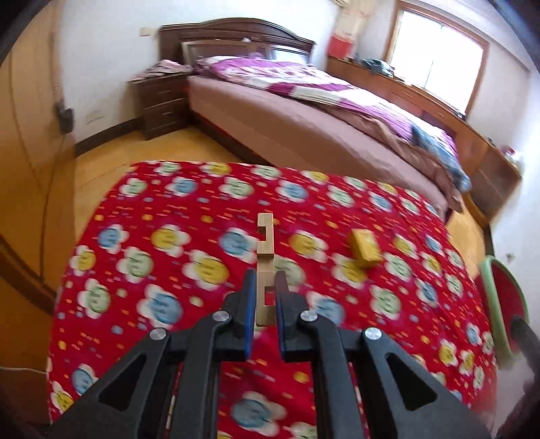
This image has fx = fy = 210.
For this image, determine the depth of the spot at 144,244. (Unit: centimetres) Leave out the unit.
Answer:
19.1
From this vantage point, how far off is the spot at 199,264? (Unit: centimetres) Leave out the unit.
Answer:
18.8
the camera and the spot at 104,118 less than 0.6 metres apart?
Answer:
No
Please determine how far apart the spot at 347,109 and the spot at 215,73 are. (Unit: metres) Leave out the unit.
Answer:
1.057
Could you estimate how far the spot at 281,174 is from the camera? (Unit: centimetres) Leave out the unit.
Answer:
29.8
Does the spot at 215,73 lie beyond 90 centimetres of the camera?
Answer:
Yes
